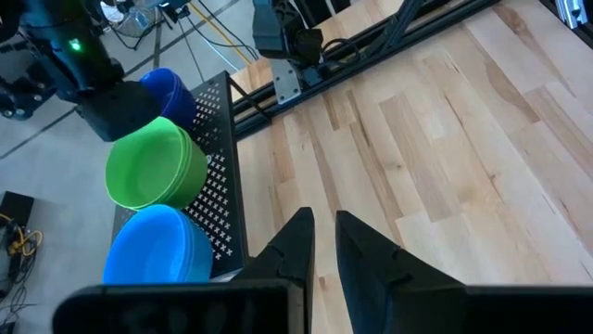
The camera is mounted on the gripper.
To face the blue bowl located at (x=161, y=247) head-on, the arm should shift in its camera frame down.
From the hand's current position, the blue bowl located at (x=161, y=247) is to the left.
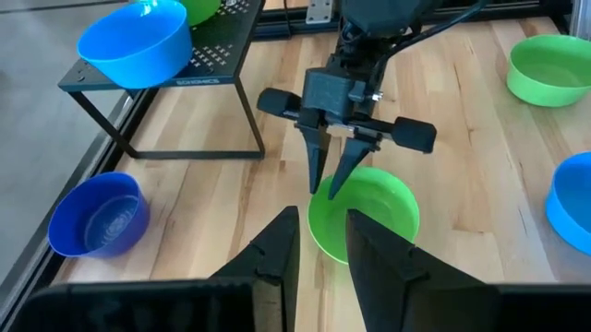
To face the black perforated metal rack located at (x=223, y=35) head-on, the arm should shift in its camera frame up.
From the hand's current position, the bright blue bowl located at (x=150, y=56) is to the left.
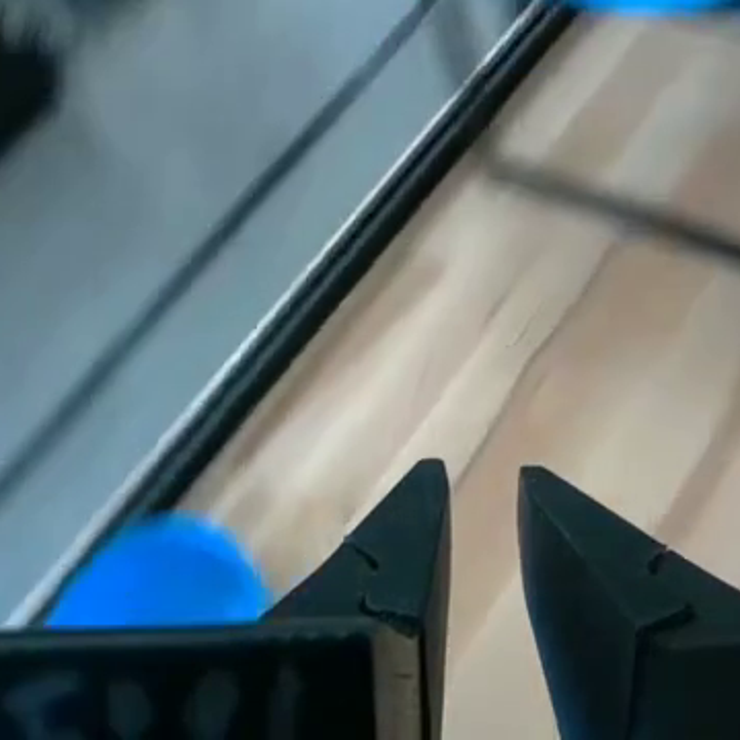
To face the light blue bowl located at (x=171, y=576) head-on, the arm should shift in its camera frame down.
From the hand's current position, the light blue bowl located at (x=171, y=576) is to the left.
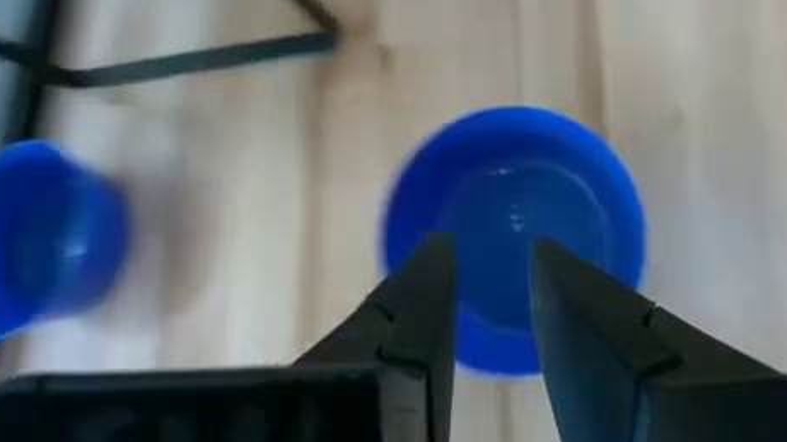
From the hand's current position, the blue bowl located at (x=34, y=236) is to the left.
